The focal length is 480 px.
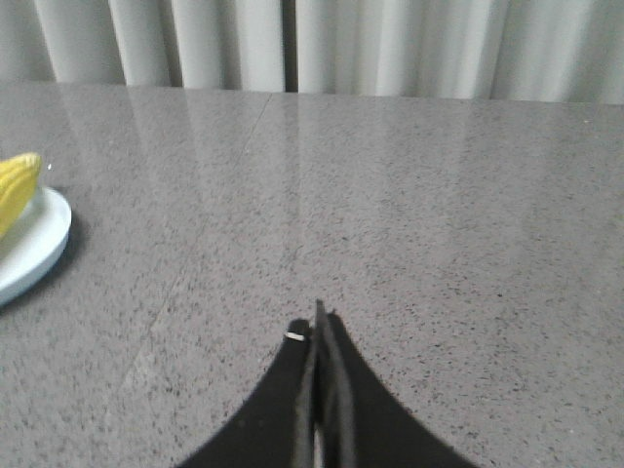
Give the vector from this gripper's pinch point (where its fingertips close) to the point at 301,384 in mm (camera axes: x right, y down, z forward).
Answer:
(-4, -4, -34)

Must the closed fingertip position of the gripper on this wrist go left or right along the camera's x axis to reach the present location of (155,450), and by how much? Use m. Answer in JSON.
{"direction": "left", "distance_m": 0.082}

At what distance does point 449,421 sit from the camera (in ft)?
0.865

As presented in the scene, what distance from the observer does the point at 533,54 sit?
659 mm

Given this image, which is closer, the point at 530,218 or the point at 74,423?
the point at 74,423

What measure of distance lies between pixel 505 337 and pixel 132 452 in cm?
23.2

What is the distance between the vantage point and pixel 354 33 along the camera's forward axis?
0.678 meters

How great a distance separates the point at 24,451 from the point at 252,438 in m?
0.242

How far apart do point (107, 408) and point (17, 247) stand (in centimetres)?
19.1

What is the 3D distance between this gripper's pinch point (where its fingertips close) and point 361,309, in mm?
223

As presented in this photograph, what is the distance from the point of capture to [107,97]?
68.8cm

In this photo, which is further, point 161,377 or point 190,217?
point 190,217

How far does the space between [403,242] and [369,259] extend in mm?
39

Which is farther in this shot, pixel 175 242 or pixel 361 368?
pixel 175 242

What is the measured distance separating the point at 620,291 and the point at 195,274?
0.314 m

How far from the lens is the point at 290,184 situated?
48.1 centimetres

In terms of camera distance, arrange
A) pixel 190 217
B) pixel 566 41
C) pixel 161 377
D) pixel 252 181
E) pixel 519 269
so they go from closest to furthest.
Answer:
pixel 161 377
pixel 519 269
pixel 190 217
pixel 252 181
pixel 566 41

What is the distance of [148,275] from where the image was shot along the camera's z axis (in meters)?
0.363

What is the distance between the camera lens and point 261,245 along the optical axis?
0.395m

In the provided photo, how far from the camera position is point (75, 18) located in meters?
0.699

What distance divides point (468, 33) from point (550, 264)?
39.4 centimetres

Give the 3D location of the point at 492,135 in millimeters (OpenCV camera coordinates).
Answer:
(223, -106, 585)

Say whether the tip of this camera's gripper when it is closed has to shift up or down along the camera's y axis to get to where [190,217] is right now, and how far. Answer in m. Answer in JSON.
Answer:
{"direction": "up", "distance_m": 0.036}

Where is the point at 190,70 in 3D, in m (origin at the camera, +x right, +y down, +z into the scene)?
(-0.175, -0.225, 0.715)

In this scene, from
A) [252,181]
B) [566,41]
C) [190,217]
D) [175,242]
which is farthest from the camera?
[566,41]

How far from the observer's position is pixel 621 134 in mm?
586

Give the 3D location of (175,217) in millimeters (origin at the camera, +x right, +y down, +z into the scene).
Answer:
(-119, -4, 429)
